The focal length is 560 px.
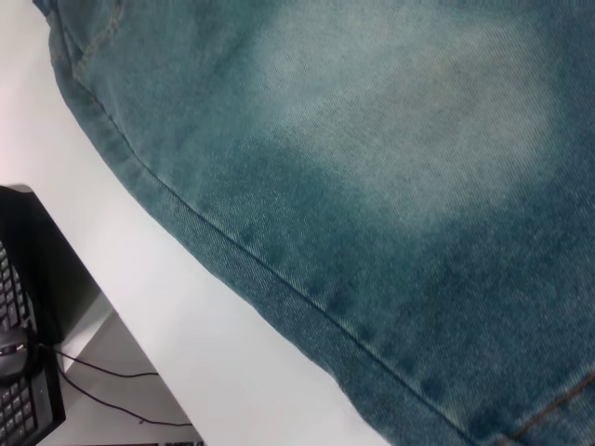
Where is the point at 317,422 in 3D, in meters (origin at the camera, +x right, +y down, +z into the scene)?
(0.006, 0.087, 0.247)

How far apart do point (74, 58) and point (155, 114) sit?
0.456 feet

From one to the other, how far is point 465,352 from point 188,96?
0.762 ft

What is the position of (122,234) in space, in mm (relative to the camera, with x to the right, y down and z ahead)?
(-116, 7, 363)

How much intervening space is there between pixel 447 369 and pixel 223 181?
0.157m

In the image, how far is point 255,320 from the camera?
0.281 metres

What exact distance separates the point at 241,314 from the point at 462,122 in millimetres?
142

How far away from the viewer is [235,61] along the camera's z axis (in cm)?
33.5

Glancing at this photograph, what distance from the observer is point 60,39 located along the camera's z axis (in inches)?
18.82

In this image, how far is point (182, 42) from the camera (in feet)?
1.217

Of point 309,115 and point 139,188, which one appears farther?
point 139,188

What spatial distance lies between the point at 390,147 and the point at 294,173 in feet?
0.168

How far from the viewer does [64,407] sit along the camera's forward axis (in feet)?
2.227

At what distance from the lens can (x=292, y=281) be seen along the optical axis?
26.1 cm

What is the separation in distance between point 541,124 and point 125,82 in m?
0.289

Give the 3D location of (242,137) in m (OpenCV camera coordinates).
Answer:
(-0.034, -0.048, 0.309)

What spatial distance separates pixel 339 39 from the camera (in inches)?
11.45

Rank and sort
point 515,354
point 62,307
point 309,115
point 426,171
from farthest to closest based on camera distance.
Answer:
1. point 62,307
2. point 309,115
3. point 426,171
4. point 515,354

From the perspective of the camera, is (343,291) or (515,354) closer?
(515,354)

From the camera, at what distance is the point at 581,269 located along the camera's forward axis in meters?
0.197

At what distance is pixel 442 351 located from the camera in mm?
214

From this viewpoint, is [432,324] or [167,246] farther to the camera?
[167,246]

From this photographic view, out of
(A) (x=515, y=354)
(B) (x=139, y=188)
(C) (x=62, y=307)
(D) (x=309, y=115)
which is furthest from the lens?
(C) (x=62, y=307)
